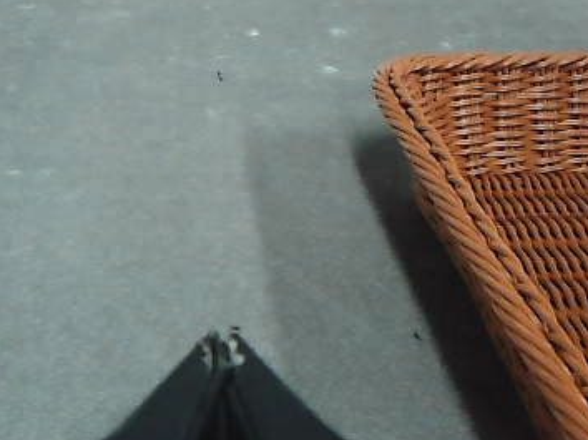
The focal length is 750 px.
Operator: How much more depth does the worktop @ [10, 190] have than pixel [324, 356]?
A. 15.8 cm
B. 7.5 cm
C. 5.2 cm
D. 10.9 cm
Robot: B.
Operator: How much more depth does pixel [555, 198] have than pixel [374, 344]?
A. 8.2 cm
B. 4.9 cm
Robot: A.
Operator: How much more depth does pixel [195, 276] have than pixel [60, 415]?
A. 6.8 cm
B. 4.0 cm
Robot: A.
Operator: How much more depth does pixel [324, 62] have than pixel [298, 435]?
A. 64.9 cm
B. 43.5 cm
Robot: B.
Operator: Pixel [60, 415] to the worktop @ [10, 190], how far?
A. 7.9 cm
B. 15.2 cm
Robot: B.
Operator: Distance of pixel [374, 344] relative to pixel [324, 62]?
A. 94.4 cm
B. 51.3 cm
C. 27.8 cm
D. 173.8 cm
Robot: C.
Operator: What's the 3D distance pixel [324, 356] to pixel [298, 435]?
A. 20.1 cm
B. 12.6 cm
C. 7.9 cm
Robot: A.
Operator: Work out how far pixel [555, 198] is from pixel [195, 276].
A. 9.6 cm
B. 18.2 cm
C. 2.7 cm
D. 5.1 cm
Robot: B.
